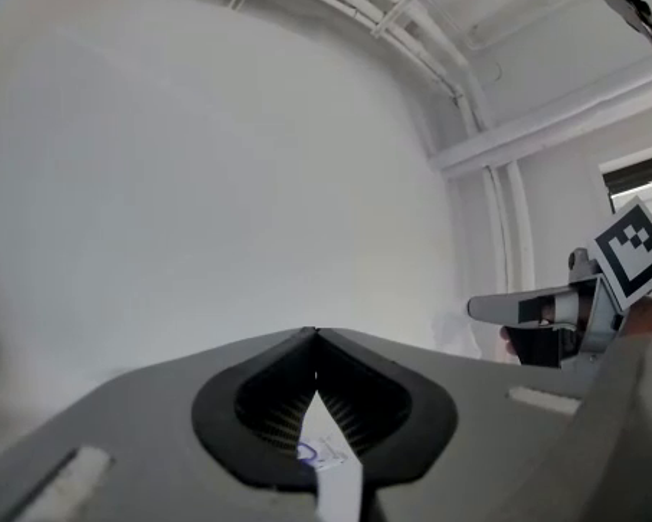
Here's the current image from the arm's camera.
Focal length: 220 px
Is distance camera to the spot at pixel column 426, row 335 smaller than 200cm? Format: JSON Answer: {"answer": true}
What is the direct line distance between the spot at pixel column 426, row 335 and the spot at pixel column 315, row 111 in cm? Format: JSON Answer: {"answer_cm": 139.1}
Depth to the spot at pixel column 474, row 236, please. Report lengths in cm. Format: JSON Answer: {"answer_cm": 156.6}
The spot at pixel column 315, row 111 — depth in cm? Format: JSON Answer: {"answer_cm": 90.8}
